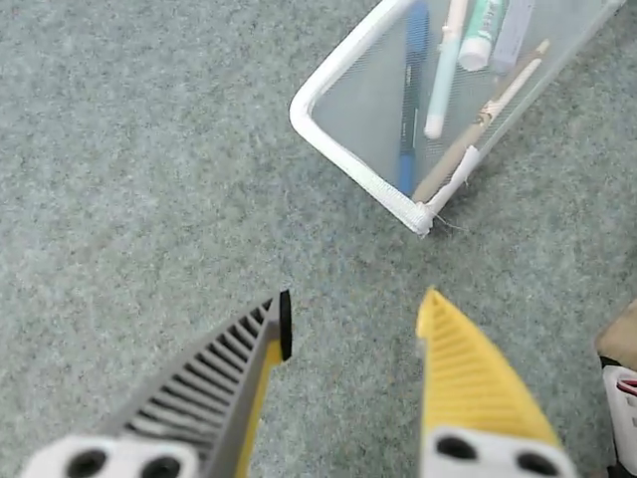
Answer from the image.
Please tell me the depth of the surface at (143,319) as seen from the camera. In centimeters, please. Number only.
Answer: 29.8
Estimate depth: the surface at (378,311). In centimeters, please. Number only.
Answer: 28.8
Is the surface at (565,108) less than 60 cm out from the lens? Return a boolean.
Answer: True
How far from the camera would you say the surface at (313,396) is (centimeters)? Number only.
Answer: 27.7
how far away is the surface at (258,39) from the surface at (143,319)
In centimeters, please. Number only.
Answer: 22.7
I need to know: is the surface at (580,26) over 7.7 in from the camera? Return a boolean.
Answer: True
